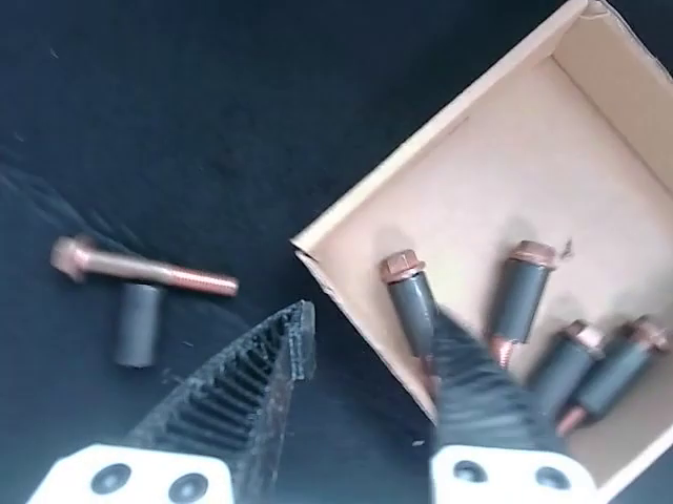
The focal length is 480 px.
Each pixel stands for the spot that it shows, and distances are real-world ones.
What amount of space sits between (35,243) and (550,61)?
0.821 ft

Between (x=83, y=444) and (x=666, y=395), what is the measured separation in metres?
0.257

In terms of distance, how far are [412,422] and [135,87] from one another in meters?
0.201

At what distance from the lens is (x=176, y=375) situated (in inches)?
8.73

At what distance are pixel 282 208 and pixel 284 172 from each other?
1.7 centimetres

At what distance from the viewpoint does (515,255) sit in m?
0.218

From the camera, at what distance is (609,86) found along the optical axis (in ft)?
0.695

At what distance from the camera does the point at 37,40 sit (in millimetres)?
213

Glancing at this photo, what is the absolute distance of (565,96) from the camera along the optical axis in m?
0.225

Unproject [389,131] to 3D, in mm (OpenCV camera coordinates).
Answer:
(27, -54, 226)

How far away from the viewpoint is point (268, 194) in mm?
220

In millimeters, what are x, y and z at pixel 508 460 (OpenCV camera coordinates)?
(28, 35, 77)

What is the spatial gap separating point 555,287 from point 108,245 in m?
0.205

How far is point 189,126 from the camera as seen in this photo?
218mm

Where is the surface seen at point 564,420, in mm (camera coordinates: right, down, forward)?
(104, 79, 214)

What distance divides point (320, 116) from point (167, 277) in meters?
0.101

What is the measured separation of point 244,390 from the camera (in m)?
0.099

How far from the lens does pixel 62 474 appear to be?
0.074 meters
